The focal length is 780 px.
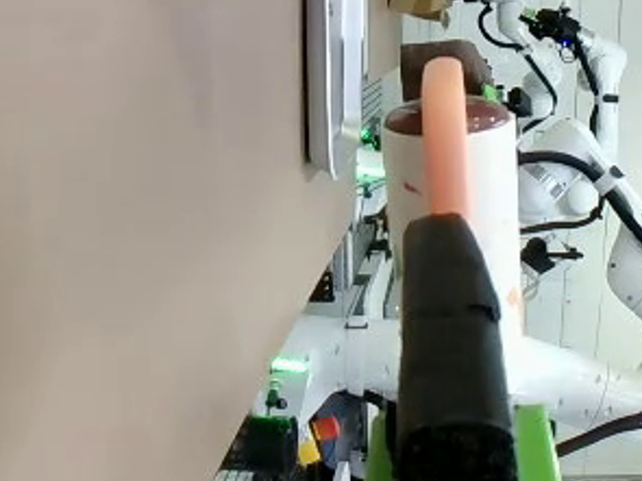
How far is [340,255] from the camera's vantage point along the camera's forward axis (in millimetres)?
2349

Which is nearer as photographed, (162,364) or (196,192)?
(162,364)

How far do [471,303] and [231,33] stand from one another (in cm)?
46.8

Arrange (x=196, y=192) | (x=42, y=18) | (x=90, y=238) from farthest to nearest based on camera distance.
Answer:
(x=196, y=192) → (x=90, y=238) → (x=42, y=18)

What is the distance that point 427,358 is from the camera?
0.130 metres

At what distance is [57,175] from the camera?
13.12 inches

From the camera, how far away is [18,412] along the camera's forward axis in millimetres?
300

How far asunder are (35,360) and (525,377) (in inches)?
34.48

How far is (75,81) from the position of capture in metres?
0.344

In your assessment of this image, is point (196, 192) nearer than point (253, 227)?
Yes

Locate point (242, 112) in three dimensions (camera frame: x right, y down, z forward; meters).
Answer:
(-0.064, -0.101, 0.617)

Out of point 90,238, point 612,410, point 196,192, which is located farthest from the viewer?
point 612,410

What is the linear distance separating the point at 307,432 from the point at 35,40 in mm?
1025

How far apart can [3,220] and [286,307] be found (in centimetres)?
50.9

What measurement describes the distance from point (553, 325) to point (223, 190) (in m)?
3.888

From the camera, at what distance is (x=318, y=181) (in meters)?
0.938

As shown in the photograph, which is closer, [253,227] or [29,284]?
[29,284]

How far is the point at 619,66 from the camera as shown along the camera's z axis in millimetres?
2396

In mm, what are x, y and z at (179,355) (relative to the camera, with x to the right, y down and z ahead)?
(-91, 72, 488)

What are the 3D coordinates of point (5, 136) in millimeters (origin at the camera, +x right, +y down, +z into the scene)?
(-123, -40, 288)

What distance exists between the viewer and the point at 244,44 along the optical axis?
61.3 centimetres

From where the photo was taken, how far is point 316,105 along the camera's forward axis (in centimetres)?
85.4

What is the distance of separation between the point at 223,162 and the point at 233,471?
1.992 ft
